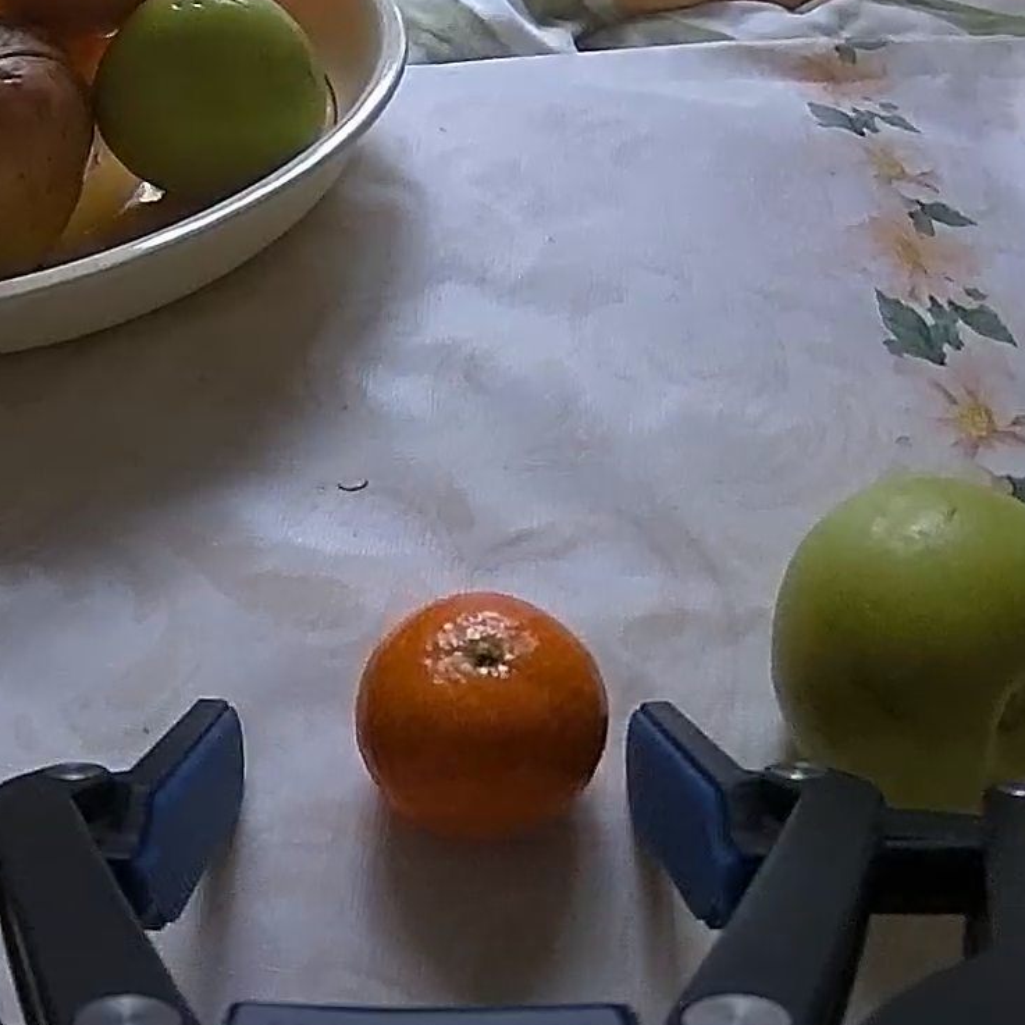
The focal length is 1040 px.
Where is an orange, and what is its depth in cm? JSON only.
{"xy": [479, 698], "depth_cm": 13.7}
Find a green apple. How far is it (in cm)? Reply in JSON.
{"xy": [935, 609], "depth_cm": 12.7}
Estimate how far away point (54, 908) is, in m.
0.070
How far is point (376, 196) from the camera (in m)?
0.253
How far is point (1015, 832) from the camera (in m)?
0.077
